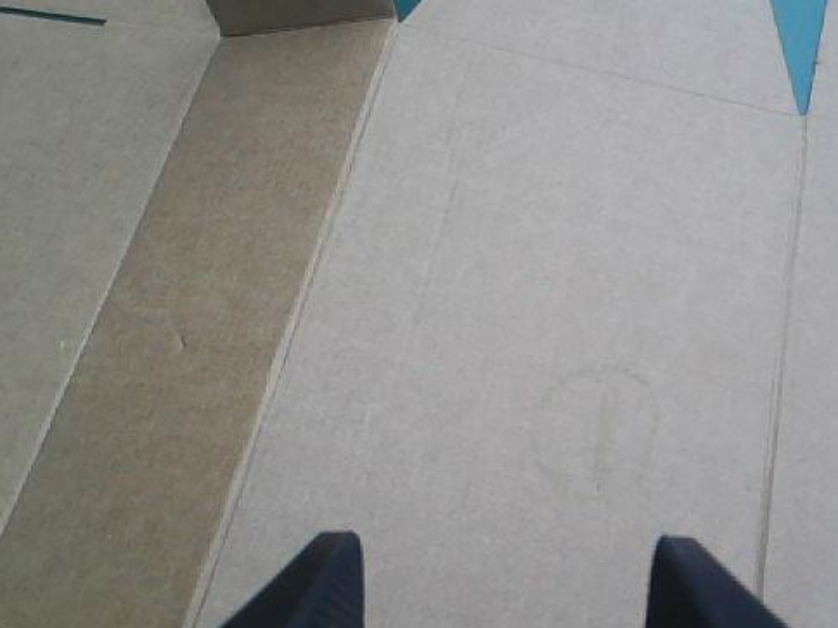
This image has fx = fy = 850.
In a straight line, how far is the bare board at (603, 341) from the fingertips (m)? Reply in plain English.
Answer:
The separation between the fingertips and the bare board at (603, 341) measures 0.221 meters.
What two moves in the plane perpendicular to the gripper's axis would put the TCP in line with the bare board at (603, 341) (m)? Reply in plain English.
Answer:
The sideways and vertical offset from the gripper's axis to the bare board at (603, 341) is 0.040 meters right and 0.035 meters down.
